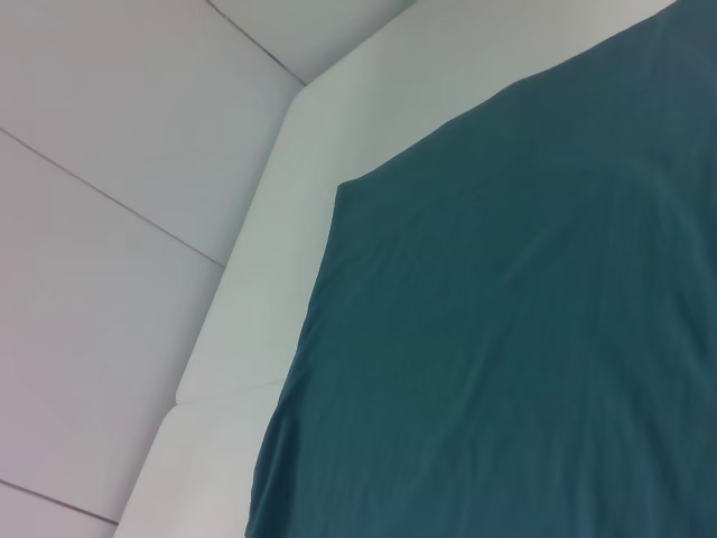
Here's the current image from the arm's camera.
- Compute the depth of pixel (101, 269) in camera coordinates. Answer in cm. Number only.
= 92.7
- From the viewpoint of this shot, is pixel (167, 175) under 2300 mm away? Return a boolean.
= True
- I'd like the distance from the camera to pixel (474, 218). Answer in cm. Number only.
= 60.4
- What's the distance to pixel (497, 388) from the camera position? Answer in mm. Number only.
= 474
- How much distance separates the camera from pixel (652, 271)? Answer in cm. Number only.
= 43.0
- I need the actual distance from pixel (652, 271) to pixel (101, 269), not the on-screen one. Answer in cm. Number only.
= 73.3
